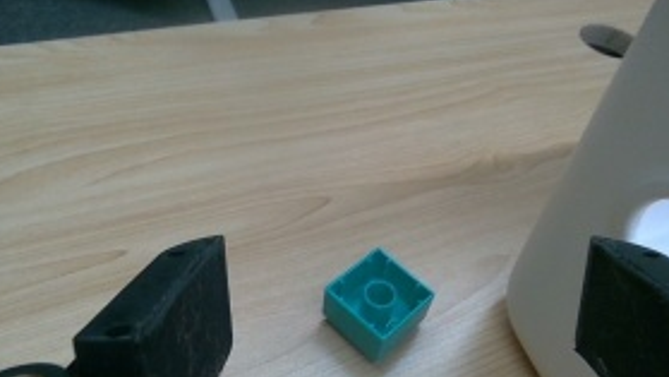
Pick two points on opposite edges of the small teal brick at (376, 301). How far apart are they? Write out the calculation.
Real size ≈ 3.7 cm
Opposite edges: (342, 336), (407, 271)
Size in the image = √((407 - 342)² + (336 - 271)²) = 92 px
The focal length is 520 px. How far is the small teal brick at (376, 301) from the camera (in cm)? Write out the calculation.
Distance = focal length × real size / size in the image = 520 × 3.7 / 92 = 20.9 cm
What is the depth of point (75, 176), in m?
0.251
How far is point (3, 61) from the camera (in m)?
0.298
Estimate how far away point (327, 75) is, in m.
0.328
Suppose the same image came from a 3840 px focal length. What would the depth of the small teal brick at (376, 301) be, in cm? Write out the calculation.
Distance = focal length × real size / size in the image = 3840 × 3.7 / 92 = 154.4 cm
